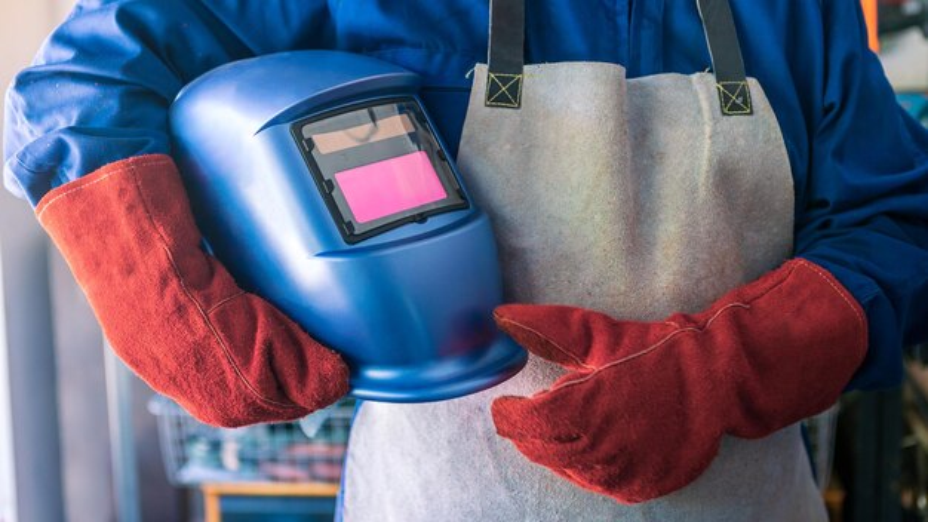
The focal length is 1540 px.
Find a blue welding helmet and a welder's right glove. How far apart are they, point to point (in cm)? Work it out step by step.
Blue welding helmet: at (346, 217), depth ≈ 118.3 cm
Welder's right glove: at (184, 300), depth ≈ 117.9 cm
Offset in the image plane ≈ 13.9 cm
Depth offset = 118.3 - 117.9 = 0.4 cm
Total distance = sqrt(offset in the image plane^2 + depth offset^2) = sqrt(13.9^2 + 0.4^2) = 13.9 cm
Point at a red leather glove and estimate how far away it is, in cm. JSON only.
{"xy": [679, 381], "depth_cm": 121.0}
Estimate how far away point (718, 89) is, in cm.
133.4
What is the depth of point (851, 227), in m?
1.36
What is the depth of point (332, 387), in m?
1.19
